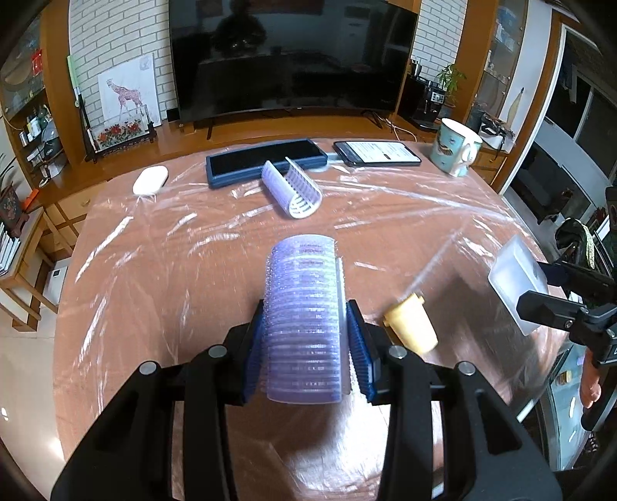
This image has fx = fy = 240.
<question>Which lies at the greater depth: the spot at pixel [424, 245] or the spot at pixel [145, 134]?
[a] the spot at pixel [145, 134]
[b] the spot at pixel [424, 245]</question>
<answer>[a] the spot at pixel [145, 134]</answer>
<question>Can you tell if the spot at pixel [172, 162] is more than 740 mm away from the camera?
[a] Yes
[b] No</question>
<answer>[b] No</answer>
<question>Would you say the spot at pixel [294, 290] is behind the spot at pixel [382, 265], depth-wise, from the camera's view?
[a] Yes
[b] No</question>
<answer>[b] No</answer>
<question>Tell me how far it is between the spot at pixel [268, 239] and the spot at pixel [172, 162].
[a] 223 mm
[b] 398 mm</question>
<answer>[a] 223 mm</answer>
